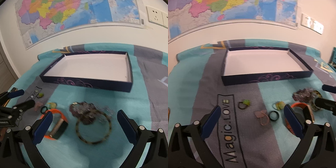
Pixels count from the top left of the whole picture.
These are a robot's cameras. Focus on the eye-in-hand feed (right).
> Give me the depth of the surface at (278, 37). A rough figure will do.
0.38 metres
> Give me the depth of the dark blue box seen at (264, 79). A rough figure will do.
0.20 metres
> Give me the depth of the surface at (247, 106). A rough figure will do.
0.16 metres
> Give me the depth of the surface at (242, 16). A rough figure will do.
0.28 metres
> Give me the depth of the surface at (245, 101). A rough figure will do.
0.16 metres
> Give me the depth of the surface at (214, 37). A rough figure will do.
0.32 metres
